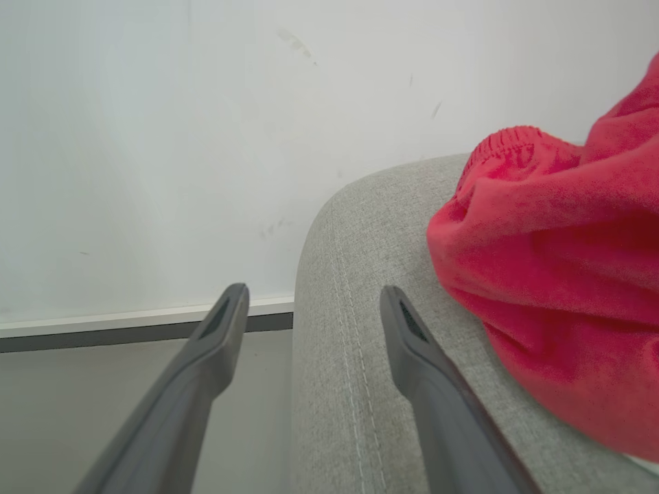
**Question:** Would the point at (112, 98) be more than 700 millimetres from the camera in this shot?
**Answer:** Nope.

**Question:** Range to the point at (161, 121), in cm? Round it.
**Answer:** Around 40 centimetres.

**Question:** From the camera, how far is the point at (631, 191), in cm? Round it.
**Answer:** Around 7 centimetres.

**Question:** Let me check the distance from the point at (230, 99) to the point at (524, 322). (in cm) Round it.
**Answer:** Around 40 centimetres, point to point.

